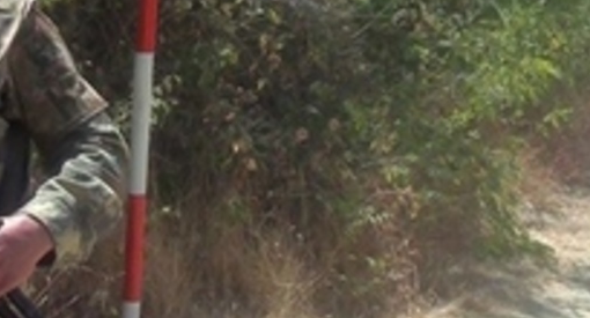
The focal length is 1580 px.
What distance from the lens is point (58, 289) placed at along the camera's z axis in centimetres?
531

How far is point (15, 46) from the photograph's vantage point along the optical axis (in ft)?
8.40

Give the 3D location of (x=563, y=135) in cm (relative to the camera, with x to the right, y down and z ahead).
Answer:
(223, -19, 1314)

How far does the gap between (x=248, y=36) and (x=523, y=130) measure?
570 cm

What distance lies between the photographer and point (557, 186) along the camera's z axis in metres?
12.3

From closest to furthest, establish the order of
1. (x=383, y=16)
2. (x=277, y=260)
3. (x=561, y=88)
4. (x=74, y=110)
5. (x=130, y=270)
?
(x=74, y=110)
(x=130, y=270)
(x=277, y=260)
(x=383, y=16)
(x=561, y=88)

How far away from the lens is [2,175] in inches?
101

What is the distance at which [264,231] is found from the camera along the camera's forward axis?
6661mm

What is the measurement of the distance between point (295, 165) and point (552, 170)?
5867 millimetres

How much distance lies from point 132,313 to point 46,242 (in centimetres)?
271

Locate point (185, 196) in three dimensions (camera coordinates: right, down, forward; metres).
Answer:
(-0.43, 0.15, 6.21)

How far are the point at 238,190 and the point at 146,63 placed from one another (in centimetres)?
144

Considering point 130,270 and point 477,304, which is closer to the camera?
point 130,270

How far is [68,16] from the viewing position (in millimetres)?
5805

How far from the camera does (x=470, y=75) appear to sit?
8.64 m

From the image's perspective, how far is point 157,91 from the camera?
19.4 ft

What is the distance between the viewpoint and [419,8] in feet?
26.4

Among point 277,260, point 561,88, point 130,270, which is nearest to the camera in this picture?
point 130,270

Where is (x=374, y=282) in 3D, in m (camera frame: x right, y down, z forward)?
(0.36, 0.56, 7.13)

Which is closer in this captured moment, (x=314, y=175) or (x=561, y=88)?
(x=314, y=175)

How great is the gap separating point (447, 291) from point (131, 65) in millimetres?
2688

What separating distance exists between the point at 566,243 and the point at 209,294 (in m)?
4.65

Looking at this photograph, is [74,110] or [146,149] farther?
[146,149]
